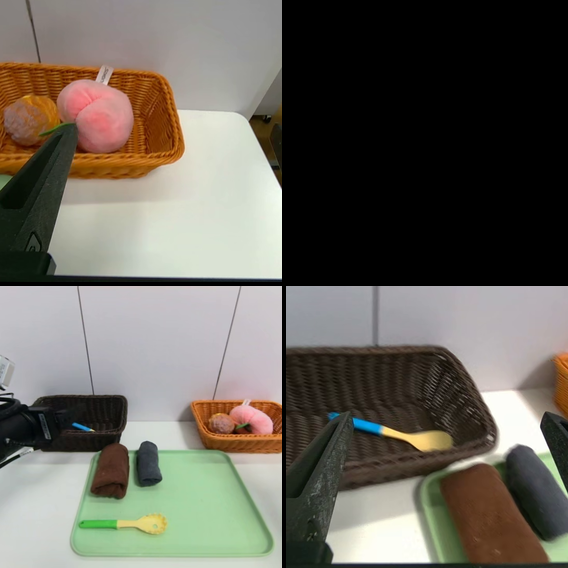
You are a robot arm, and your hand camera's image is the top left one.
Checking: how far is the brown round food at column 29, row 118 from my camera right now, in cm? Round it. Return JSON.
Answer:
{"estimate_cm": 34}
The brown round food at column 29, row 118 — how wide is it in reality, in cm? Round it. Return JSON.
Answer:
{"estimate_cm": 8}
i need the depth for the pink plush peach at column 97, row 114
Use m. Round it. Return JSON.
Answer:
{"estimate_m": 0.34}
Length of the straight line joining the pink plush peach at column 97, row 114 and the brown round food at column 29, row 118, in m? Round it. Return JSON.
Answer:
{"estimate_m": 0.09}
